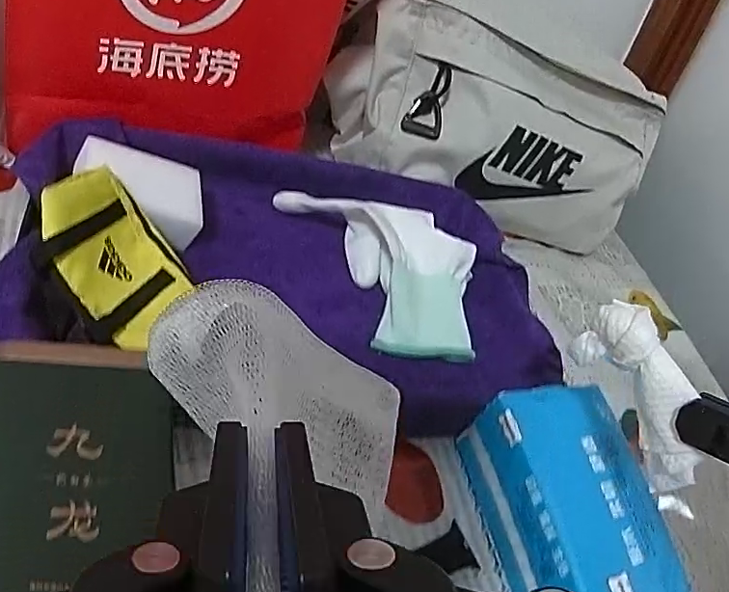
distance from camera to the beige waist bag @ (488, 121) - 46.7cm
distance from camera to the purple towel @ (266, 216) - 42.3cm
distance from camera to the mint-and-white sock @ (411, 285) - 37.9cm
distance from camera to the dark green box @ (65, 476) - 18.8cm
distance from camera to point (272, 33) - 36.7cm
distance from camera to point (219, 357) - 13.4cm
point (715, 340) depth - 66.1cm
